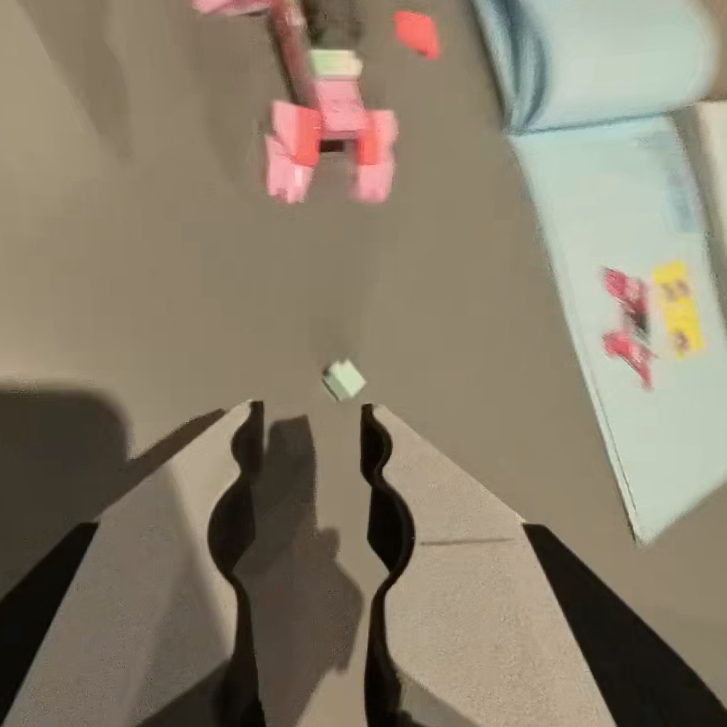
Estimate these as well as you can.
1. Along the viewing direction, how far away is the small mint brick seen at 343,380?
0.198 metres.
2. Along the viewing direction, how far away is the spot at 606,400?
0.287 metres.
3. Along the viewing direction, how far away is the loose red brick seen at 417,33?
0.261 metres.
